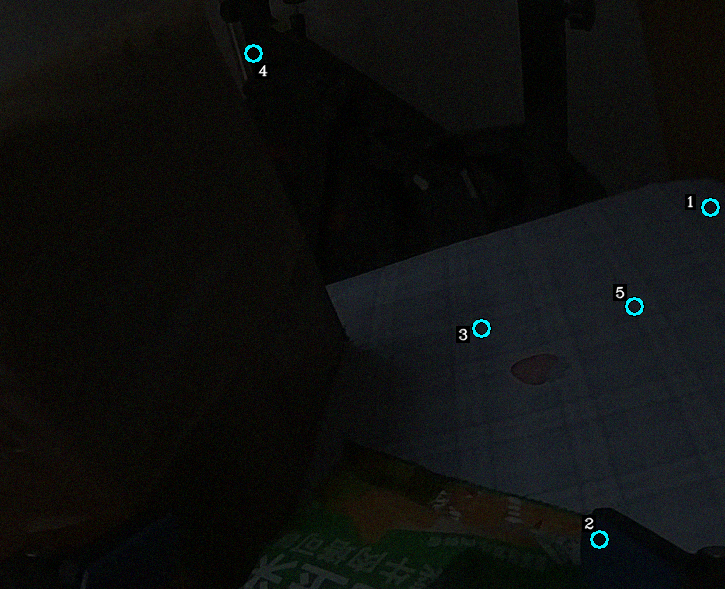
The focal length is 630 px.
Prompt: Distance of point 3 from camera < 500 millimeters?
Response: Yes.

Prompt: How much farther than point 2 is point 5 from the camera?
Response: 223 millimeters.

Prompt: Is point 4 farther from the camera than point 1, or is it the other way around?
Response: Point 4.

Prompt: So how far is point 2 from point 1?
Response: 362 millimeters.

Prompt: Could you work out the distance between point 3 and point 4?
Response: 1016 millimeters.

